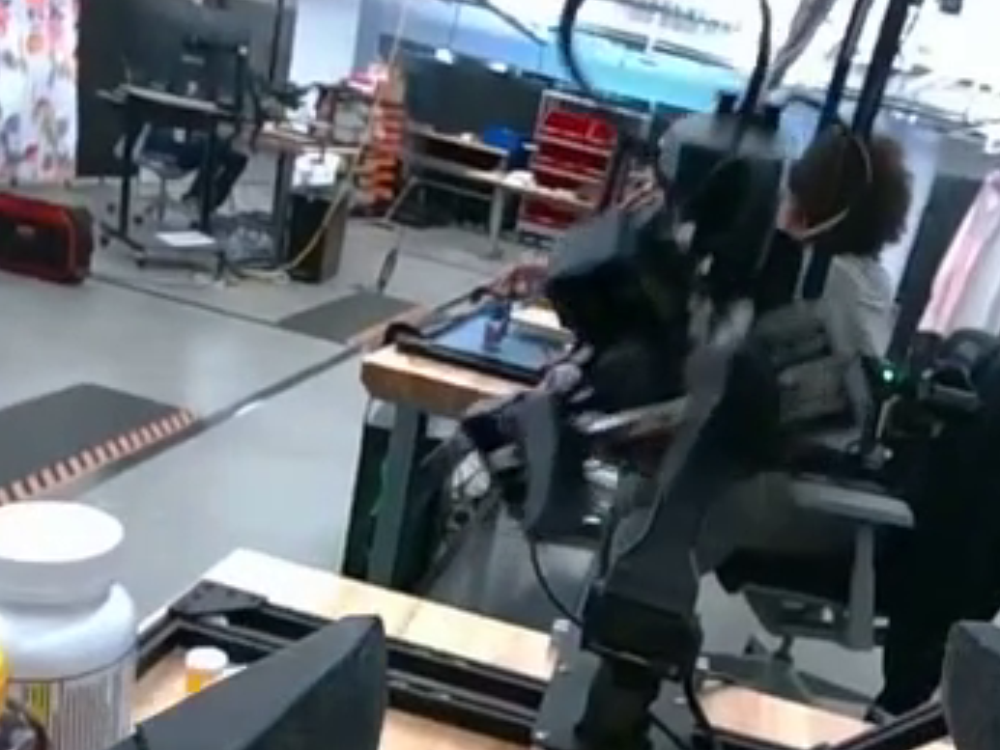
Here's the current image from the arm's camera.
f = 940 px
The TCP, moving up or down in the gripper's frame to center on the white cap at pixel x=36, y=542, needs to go 0.07 metres down.
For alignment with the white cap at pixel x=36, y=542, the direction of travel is left.
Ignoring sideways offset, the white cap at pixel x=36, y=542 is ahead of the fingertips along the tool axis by 0.21 metres.
